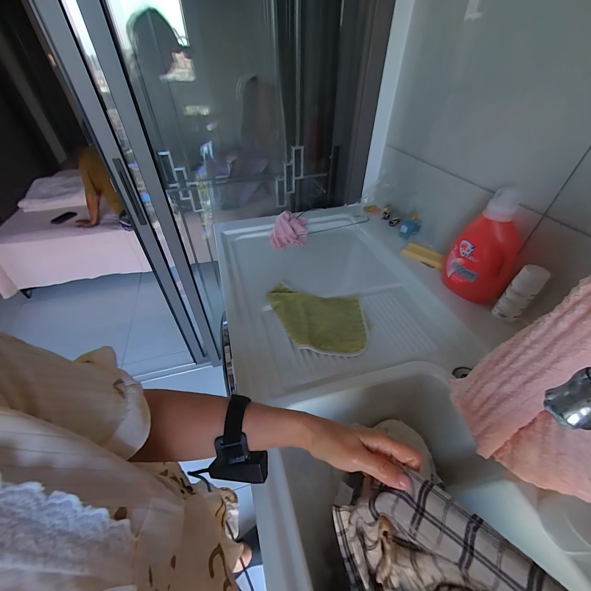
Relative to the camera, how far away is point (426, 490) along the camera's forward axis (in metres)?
0.247

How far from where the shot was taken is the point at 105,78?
644 millimetres

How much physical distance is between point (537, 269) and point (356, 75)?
29.28 inches

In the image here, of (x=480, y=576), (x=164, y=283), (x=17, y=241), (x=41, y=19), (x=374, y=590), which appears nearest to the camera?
(x=480, y=576)

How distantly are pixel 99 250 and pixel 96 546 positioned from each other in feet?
6.820

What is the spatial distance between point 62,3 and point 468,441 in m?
1.218

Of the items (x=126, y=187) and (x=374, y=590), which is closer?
(x=374, y=590)

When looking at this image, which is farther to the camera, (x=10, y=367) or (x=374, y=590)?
(x=374, y=590)

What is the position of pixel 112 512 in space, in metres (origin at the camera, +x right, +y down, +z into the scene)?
(-0.135, 0.159, 0.193)

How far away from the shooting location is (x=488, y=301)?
2.036 ft

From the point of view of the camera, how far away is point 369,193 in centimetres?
97.3

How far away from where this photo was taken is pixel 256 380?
561 mm

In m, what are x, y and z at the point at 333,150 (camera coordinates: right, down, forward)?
(0.130, -0.501, 0.909)

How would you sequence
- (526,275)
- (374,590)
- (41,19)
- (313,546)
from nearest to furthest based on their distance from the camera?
(374,590) → (313,546) → (526,275) → (41,19)

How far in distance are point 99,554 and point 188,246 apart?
1.063 metres

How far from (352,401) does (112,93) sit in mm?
938

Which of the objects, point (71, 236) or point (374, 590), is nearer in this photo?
point (374, 590)

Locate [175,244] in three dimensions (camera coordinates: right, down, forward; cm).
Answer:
(-47.8, -20.5, 104.8)

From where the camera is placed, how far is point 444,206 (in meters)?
0.731

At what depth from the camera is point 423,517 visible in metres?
0.241

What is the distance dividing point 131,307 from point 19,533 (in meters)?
2.200

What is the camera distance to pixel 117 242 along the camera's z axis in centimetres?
176.6

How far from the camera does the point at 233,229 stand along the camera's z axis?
91.1 centimetres
